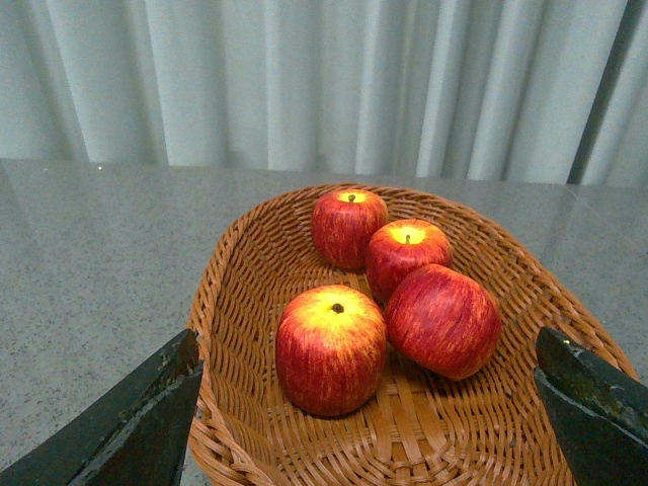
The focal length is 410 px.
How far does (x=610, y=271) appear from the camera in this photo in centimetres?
41.7

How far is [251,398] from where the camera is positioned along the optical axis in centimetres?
23.7

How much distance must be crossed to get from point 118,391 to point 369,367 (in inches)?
6.59

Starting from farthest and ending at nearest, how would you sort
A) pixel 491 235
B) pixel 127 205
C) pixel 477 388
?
pixel 127 205
pixel 491 235
pixel 477 388

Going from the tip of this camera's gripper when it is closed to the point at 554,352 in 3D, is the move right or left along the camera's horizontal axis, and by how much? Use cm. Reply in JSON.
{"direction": "right", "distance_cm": 4.2}

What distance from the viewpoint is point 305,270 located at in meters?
0.381

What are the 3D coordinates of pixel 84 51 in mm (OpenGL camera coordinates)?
(-348, 287, -581)

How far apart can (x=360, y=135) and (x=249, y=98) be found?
0.186 meters

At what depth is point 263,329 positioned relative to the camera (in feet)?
1.003

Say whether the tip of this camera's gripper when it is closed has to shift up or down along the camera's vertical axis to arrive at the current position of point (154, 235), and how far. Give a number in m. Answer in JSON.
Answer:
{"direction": "up", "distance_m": 0.034}

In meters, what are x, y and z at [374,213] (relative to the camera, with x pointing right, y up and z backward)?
(0.043, 0.031, -0.345)

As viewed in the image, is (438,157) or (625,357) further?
(438,157)

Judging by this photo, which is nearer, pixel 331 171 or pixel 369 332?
pixel 369 332

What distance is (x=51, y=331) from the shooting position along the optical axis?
313mm

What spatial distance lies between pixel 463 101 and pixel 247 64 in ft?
1.110

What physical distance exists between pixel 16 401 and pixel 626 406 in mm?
319

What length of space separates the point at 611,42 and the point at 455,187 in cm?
28.1

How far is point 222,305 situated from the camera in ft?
0.850

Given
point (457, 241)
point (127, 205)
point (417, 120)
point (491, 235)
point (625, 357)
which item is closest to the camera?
point (625, 357)

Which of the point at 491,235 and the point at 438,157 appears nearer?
the point at 491,235

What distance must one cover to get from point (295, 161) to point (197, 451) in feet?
1.786

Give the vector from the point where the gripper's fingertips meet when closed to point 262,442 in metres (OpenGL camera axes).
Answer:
(-0.043, -0.085, -0.113)

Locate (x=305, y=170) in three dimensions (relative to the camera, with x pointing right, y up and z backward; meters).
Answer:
(-0.031, 0.130, -0.672)

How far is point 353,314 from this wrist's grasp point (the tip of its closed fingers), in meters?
0.133

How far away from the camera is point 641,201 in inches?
23.25

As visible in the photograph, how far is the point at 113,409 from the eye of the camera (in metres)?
0.070

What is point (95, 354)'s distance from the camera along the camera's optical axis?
293 mm
